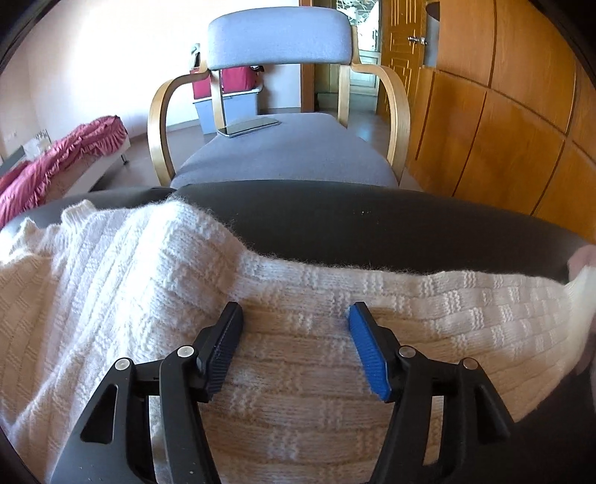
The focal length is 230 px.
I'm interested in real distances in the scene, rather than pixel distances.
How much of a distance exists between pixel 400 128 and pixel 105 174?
2.254 m

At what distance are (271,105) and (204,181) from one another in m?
2.017

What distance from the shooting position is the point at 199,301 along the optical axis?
4.12 inches

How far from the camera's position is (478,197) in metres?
0.637

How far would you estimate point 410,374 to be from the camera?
0.060m

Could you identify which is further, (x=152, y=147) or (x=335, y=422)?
(x=152, y=147)

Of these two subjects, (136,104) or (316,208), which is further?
(136,104)

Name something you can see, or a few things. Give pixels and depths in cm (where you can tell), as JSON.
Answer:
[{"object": "grey-cushioned wooden armchair", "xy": [283, 149], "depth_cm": 44.4}, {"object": "sweater", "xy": [298, 372], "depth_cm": 9.6}, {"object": "cloth", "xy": [581, 283]}, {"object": "phone", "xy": [250, 126], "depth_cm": 55.2}]

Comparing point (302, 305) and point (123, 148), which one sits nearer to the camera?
point (302, 305)

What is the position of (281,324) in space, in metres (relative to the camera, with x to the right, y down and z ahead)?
(-0.006, 0.039, 0.112)

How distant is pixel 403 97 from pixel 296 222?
1.263 feet

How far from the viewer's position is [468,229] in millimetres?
166

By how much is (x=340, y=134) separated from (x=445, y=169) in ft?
2.213

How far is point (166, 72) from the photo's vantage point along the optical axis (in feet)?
4.926

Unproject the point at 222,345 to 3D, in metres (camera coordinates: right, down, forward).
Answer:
(-0.027, 0.038, 0.080)

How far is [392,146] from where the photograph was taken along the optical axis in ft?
1.289

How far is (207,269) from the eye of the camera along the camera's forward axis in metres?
0.113

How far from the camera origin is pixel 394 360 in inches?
2.72
